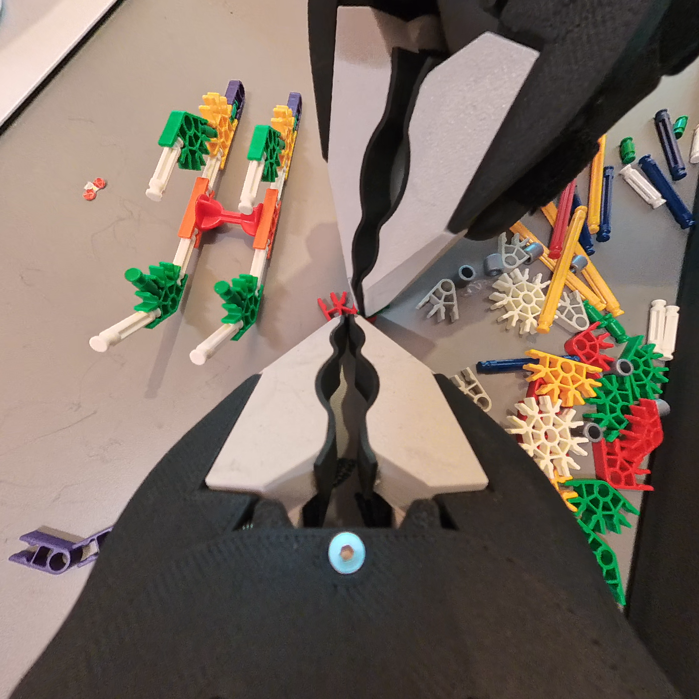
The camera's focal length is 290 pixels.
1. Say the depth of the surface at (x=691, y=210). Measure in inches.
8 in
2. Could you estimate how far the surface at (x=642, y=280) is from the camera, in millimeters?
178 mm
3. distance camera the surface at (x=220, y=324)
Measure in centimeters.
15 cm
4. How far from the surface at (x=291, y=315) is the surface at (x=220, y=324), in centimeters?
4 cm
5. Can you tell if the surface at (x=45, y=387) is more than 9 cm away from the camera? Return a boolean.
True
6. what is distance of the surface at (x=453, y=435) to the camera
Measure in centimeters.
7 cm
